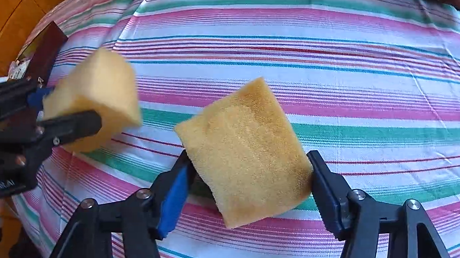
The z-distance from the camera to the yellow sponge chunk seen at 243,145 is 9.9cm.
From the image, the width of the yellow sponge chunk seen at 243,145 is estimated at 5.1cm.
